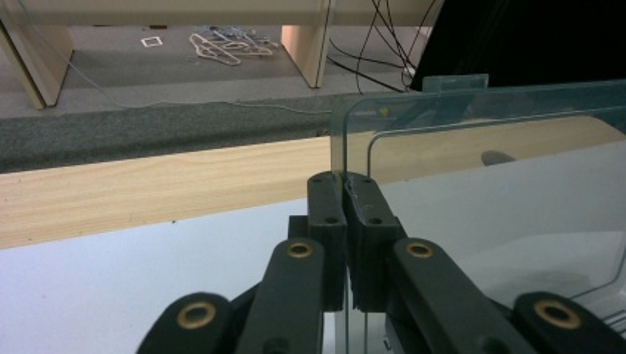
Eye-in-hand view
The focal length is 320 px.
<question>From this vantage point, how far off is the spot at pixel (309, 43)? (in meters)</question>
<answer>1.63 meters.</answer>
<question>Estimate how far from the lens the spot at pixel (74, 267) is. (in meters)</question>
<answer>0.20 meters.</answer>
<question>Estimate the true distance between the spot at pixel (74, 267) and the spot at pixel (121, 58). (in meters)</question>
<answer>1.81 meters.</answer>
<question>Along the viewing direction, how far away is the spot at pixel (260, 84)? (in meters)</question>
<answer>1.66 meters.</answer>
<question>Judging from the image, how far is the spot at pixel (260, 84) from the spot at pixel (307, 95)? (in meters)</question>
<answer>0.25 meters.</answer>
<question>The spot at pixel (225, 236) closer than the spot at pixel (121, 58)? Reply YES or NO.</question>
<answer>YES.</answer>
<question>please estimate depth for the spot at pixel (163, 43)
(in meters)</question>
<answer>1.83 meters.</answer>
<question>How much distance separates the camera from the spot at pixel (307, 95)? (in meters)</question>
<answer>1.65 meters.</answer>
